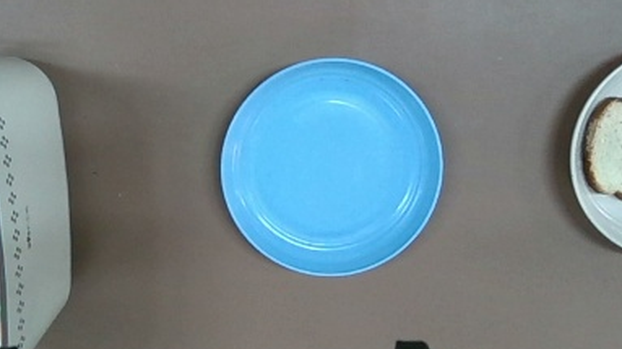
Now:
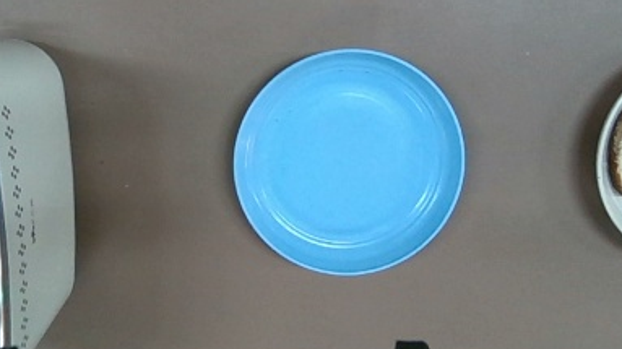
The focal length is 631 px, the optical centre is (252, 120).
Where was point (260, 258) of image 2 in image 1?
[250, 262]
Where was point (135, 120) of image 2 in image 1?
[126, 132]
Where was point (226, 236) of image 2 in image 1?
[216, 241]
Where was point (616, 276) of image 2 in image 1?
[595, 272]
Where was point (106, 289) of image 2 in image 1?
[102, 296]
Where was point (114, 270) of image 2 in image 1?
[109, 277]
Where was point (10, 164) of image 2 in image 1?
[5, 172]
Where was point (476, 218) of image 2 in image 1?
[457, 218]
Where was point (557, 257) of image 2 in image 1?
[538, 254]
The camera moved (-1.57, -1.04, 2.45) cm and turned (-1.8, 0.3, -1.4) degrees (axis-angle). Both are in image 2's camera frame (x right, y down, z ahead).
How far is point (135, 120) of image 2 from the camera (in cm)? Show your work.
Same point in image 1: (126, 132)
Lens distortion: small
With the camera's turn undone = (126, 132) rotated by (1.8, -0.3, 1.4) degrees = (123, 109)
Parallax in x = 123 − 135 = -12 px
Pixels from centre = 123 − 252 = -129 px
Depth = (focal length × move right − pixels from centre × move ahead) / parallax = (631 × (-1.57) − (-129) × 2.45) / (-12) = (-990.67 − (-316.05)) / (-12) = -674.62 / (-12) = 56.2 cm
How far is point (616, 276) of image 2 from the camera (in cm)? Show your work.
Same point in image 1: (595, 272)
Lens distortion: small
With the camera's turn undone = (595, 272) rotated by (1.8, -0.3, 1.4) degrees = (585, 259)
Parallax in x = 585 − 616 = -31 px
Pixels from centre = 585 − 252 = 333 px
Depth = (focal length × move right − pixels from centre × move ahead) / parallax = (631 × (-1.57) − 333 × 2.45) / (-31) = (-990.67 − 815.85) / (-31) = -1806.52 / (-31) = 58.3 cm
